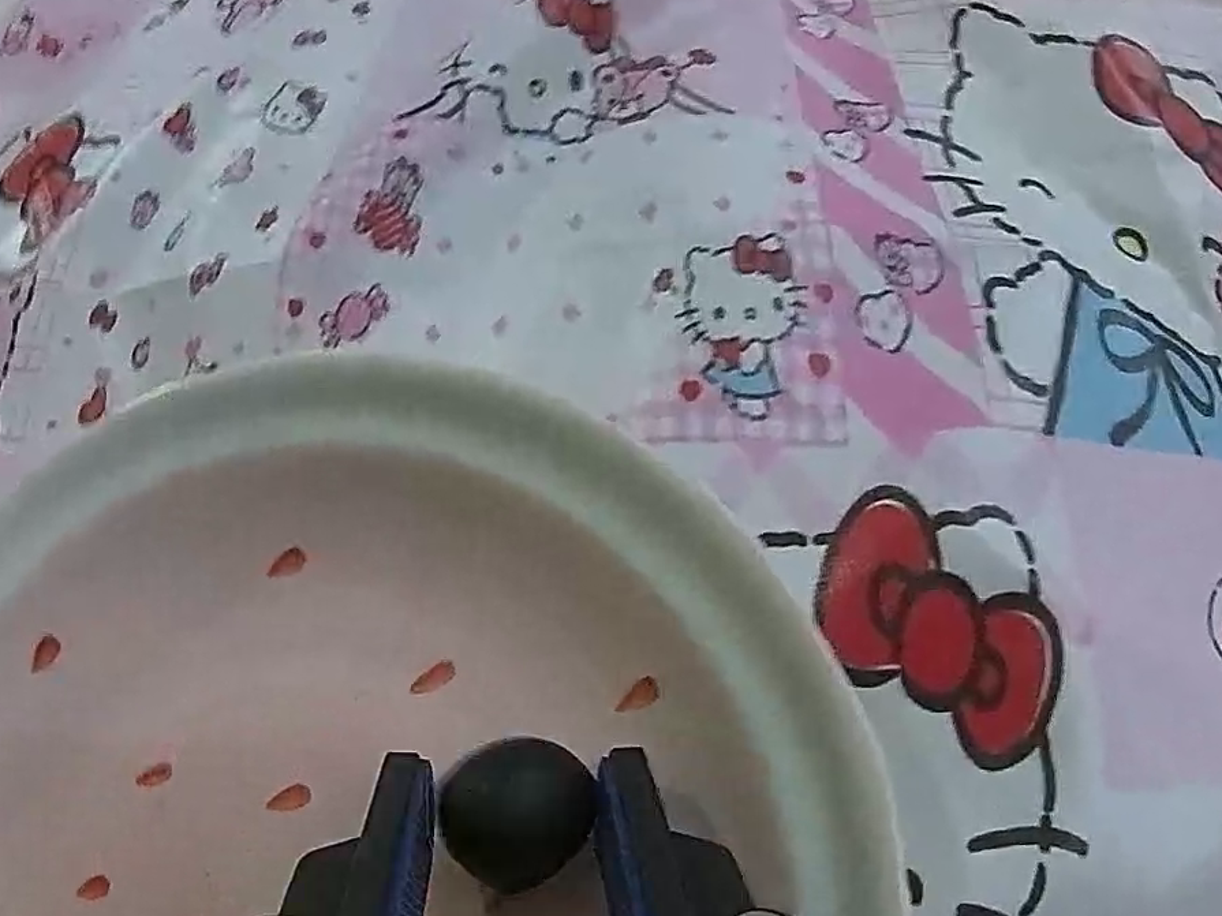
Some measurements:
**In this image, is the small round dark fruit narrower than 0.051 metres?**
Yes.

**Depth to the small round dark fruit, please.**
0.114 metres.

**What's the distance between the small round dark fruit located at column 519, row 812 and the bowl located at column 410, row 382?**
0.074 metres.

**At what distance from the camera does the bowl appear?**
0.143 metres.

